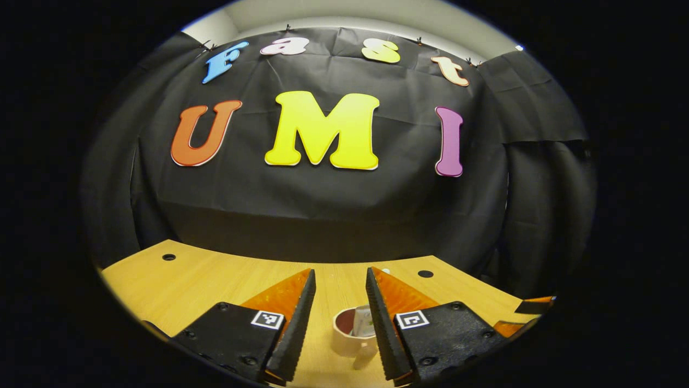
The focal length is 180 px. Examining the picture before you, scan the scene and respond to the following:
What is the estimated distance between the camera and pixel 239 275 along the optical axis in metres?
0.363

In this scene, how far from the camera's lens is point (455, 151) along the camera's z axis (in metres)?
0.552

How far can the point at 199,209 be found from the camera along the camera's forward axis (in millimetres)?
414

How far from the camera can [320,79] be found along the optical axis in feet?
1.637

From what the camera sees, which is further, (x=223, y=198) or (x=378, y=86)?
(x=378, y=86)

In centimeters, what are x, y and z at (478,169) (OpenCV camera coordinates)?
(56.3, -12.3, 57.2)

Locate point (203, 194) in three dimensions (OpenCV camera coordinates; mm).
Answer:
(-448, -1, 420)

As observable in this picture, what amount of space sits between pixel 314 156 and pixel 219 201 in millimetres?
335

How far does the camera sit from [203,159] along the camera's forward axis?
1.391ft

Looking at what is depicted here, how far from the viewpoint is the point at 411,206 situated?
0.538 metres

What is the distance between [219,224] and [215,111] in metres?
0.458

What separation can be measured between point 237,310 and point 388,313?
0.258 ft

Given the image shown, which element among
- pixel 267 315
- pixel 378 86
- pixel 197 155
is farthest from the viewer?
pixel 378 86

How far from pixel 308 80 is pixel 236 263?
2.415ft

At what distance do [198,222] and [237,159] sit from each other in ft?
0.902

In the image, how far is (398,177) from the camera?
1.737 ft

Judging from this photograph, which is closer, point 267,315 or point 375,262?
point 267,315

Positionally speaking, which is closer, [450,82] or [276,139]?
[276,139]

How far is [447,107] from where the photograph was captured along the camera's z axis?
0.551 meters

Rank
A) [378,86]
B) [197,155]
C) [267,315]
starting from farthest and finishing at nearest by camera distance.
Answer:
[378,86], [197,155], [267,315]

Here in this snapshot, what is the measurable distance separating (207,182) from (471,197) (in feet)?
3.166

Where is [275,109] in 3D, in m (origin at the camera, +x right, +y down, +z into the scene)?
(-0.225, -0.314, 0.477)

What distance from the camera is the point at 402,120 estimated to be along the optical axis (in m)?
0.542
